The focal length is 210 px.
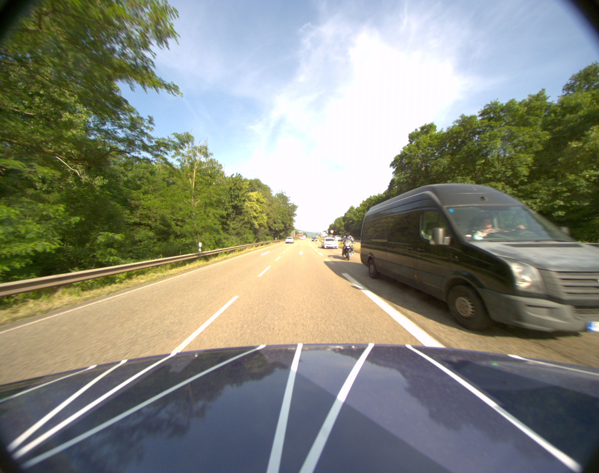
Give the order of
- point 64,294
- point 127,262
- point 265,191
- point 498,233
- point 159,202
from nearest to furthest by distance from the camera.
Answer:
point 498,233
point 64,294
point 127,262
point 159,202
point 265,191

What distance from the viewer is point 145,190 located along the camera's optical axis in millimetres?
28971

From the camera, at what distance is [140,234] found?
21.0 m

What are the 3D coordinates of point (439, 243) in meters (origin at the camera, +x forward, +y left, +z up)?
(3.69, -2.43, -0.09)

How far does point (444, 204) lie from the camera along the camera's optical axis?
13.5 feet

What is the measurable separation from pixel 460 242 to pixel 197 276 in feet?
32.8

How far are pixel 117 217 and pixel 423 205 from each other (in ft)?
52.1

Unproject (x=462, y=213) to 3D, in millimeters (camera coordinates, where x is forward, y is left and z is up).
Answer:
(3878, -2980, 467)

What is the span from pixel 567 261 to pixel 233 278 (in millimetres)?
8959

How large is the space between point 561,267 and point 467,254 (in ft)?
3.13

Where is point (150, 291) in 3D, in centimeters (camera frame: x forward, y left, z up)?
(724, 518, -180)

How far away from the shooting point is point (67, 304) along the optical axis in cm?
567

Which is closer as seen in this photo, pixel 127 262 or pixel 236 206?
pixel 127 262

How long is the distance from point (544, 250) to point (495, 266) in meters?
1.10

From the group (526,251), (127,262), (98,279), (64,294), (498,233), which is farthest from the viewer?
(127,262)

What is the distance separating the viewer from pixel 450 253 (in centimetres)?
361

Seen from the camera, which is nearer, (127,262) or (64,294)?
(64,294)

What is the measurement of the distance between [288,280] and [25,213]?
31.7 ft

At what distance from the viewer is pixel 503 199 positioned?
420cm

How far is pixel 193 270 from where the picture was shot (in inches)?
453

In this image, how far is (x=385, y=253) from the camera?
6255 mm

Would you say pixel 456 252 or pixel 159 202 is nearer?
pixel 456 252

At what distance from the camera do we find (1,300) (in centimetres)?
465
